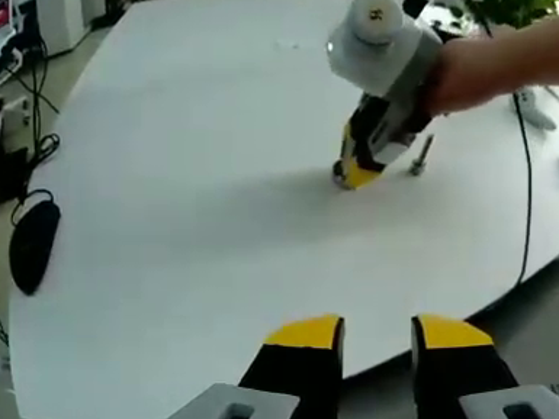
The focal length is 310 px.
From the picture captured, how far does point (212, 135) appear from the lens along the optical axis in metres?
0.403

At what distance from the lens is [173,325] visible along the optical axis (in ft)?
0.824

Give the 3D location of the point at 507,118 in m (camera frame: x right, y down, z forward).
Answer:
(0.454, -0.186, 0.479)

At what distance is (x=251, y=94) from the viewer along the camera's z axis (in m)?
0.466

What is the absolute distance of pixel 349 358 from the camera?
0.765 ft

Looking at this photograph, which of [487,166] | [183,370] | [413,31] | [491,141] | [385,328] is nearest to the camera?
[413,31]

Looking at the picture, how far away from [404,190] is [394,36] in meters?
0.218

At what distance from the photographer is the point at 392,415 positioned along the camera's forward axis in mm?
195

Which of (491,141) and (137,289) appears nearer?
(137,289)

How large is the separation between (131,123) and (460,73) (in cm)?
43.3

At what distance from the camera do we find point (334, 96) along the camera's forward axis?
0.474 m

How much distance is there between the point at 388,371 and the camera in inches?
8.82

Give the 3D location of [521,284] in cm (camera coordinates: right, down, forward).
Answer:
(27.2, 9.8, 26.9)

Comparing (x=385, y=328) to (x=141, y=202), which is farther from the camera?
(x=141, y=202)

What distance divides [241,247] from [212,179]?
0.321 ft

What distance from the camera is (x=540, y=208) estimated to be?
1.078ft

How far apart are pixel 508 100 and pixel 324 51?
439mm

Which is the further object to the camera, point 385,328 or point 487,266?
point 487,266

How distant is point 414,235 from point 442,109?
0.149 m

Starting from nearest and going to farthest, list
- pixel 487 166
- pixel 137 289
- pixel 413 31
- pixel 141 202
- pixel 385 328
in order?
pixel 413 31 → pixel 385 328 → pixel 137 289 → pixel 141 202 → pixel 487 166

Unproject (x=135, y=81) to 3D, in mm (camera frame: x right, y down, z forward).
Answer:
(-283, -218, 495)

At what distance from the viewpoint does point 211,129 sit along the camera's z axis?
410 millimetres

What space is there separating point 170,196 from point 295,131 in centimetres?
18.8
